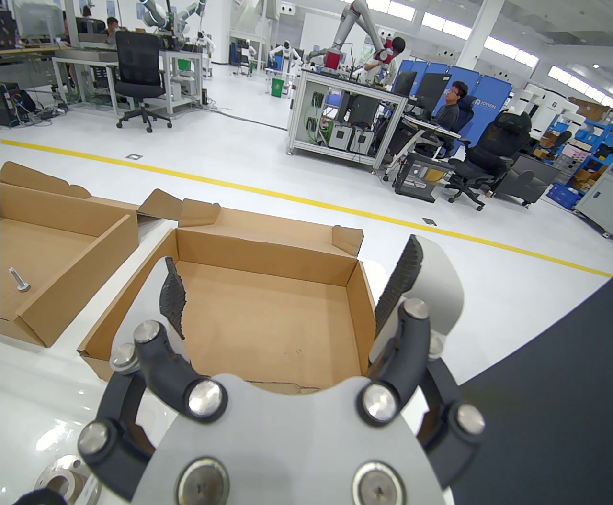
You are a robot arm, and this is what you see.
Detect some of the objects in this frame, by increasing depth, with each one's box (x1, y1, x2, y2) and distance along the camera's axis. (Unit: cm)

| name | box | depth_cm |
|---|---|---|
| open cardboard box | [79, 200, 375, 394] | 37.4 |
| black computer monitor | [416, 73, 451, 114] | 233.4 |
| black office chair | [115, 31, 172, 133] | 257.2 |
| black office chair | [445, 112, 532, 211] | 285.1 |
| black computer monitor | [392, 71, 417, 97] | 286.3 |
| green trash bin | [271, 78, 284, 98] | 555.5 |

